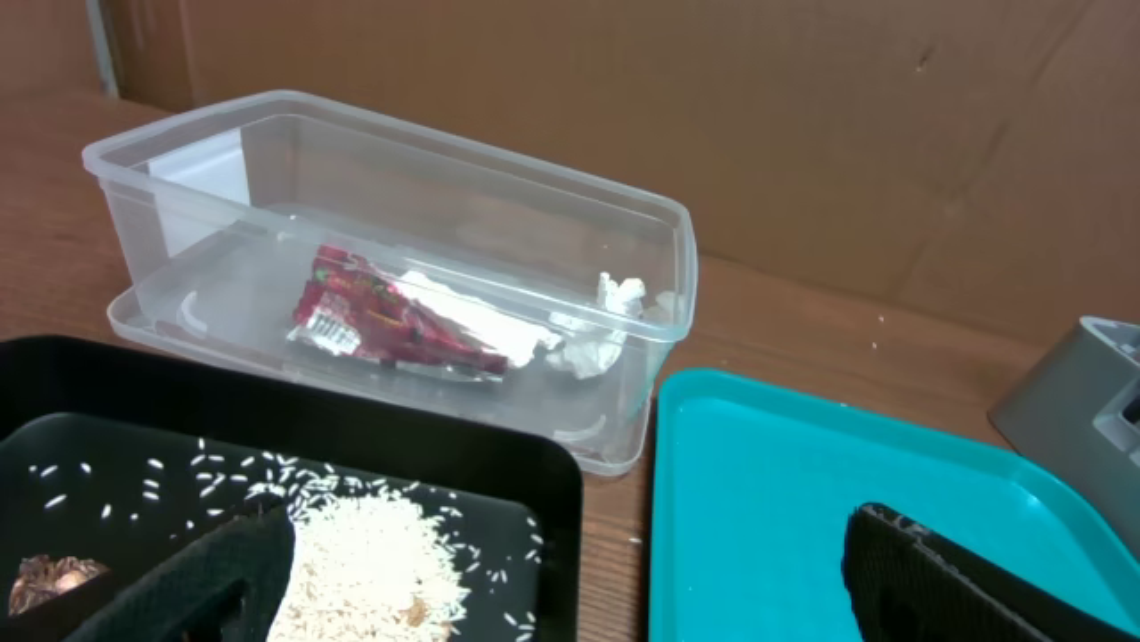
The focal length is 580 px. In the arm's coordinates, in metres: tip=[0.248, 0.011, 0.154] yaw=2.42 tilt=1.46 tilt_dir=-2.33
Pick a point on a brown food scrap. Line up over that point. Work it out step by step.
Brown food scrap: at (48, 578)
Where the gripper would land: below the picture
Error right in the picture: about -0.145 m
Error up in the picture: about 0.052 m
Picture right, in the arm's axes = (cos(yaw), sin(yaw)) = (cos(2.42), sin(2.42)) = (-0.751, 0.661)
Picture up, in the arm's axes = (-sin(yaw), cos(yaw)) = (-0.661, -0.751)
Move = error right * picture right + error up * picture up = -0.145 * (-0.751, 0.661) + 0.052 * (-0.661, -0.751) = (0.075, -0.135) m
Goal = tip + move = (0.248, 0.011) + (0.075, -0.135) = (0.323, -0.124) m
Distance to move = sqrt(0.075^2 + (-0.135)^2) = 0.154 m
Lined up to begin with (within 0.02 m)? 0.154 >= 0.02, so no
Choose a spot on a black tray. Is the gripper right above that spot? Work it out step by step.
Black tray: at (109, 407)
Where the gripper would land: below the picture
Error right in the picture: about -0.187 m
Error up in the picture: about 0.144 m
Picture right, in the arm's axes = (cos(yaw), sin(yaw)) = (cos(2.42), sin(2.42)) = (-0.751, 0.661)
Picture up, in the arm's axes = (-sin(yaw), cos(yaw)) = (-0.661, -0.751)
Move = error right * picture right + error up * picture up = -0.187 * (-0.751, 0.661) + 0.144 * (-0.661, -0.751) = (0.045, -0.232) m
Goal = tip + move = (0.248, 0.011) + (0.045, -0.232) = (0.293, -0.221) m
Distance to move = sqrt(0.045^2 + (-0.232)^2) = 0.236 m
Lined up (within 0.02 m)? 0.236 >= 0.02, so no
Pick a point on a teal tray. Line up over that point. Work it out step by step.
Teal tray: at (777, 457)
Where the gripper would land: below the picture
Error right in the picture: about 0.177 m
Error up in the picture: about 0.202 m
Picture right, in the arm's axes = (cos(yaw), sin(yaw)) = (cos(2.42), sin(2.42)) = (-0.751, 0.661)
Picture up, in the arm's axes = (-sin(yaw), cos(yaw)) = (-0.661, -0.751)
Move = error right * picture right + error up * picture up = 0.177 * (-0.751, 0.661) + 0.202 * (-0.661, -0.751) = (-0.266, -0.035) m
Goal = tip + move = (0.248, 0.011) + (-0.266, -0.035) = (-0.018, -0.024) m
Distance to move = sqrt((-0.266)^2 + (-0.035)^2) = 0.268 m
Lined up to begin with (within 0.02 m)? 0.268 >= 0.02, so no
